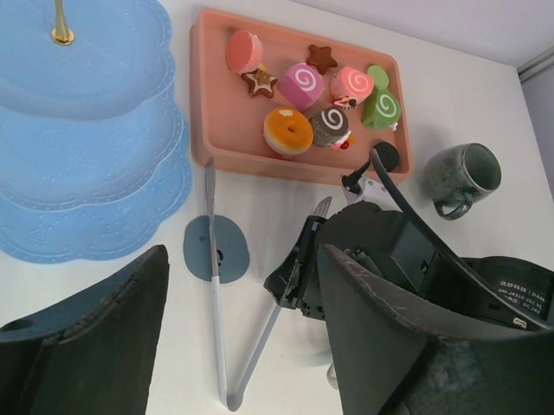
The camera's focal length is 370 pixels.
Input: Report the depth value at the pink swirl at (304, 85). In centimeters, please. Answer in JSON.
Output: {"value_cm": 52.8}
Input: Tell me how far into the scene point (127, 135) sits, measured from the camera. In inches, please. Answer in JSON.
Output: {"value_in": 13.4}
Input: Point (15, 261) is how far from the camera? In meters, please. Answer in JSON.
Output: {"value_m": 0.363}
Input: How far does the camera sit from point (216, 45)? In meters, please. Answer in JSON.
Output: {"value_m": 0.527}
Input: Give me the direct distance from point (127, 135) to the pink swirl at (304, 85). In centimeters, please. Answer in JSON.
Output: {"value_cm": 28.0}
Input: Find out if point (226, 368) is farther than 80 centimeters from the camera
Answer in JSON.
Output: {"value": false}
